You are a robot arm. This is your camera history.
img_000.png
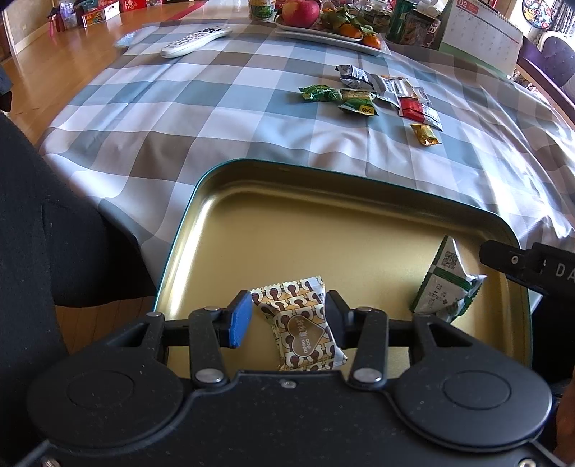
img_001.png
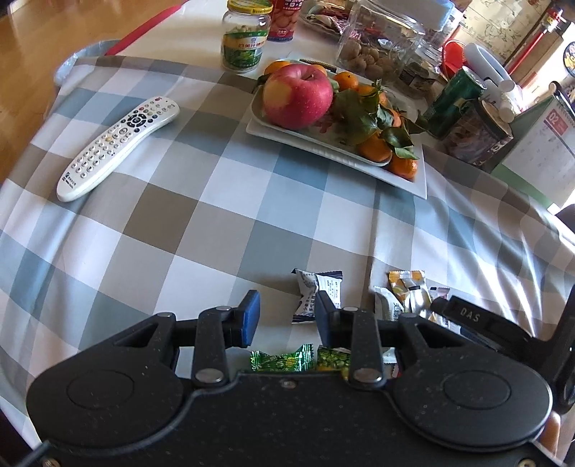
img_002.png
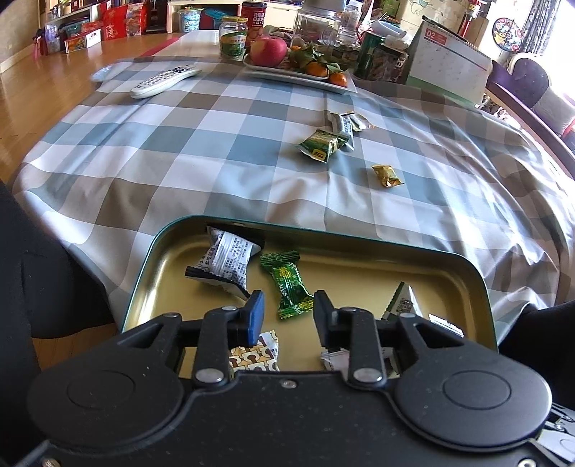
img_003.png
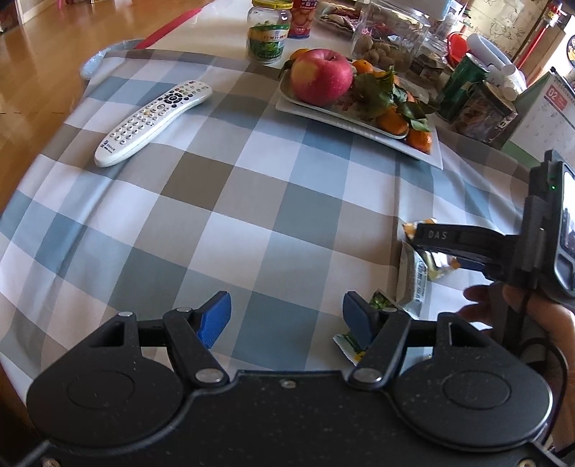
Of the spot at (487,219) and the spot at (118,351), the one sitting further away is the spot at (487,219).
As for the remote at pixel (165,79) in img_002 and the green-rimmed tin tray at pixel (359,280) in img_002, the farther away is the remote.
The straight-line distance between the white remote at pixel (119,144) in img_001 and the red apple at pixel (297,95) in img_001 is 7.9 inches.
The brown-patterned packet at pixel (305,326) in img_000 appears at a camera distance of 6.4 inches.
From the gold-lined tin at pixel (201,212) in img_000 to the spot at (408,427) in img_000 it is 7.8 inches.
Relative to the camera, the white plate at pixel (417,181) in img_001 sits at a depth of 12.8 inches.
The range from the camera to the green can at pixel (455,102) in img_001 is 13.3 inches.
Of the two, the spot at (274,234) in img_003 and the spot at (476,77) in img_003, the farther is the spot at (476,77) in img_003.
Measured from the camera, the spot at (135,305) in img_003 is 8.2 inches away.
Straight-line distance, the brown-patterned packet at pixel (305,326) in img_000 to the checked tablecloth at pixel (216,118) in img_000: 10.0 inches.
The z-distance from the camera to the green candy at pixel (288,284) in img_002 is 8.1 inches.
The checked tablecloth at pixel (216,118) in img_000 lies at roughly 11.4 inches from the camera.
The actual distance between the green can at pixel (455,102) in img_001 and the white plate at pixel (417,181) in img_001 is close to 6.9 inches.
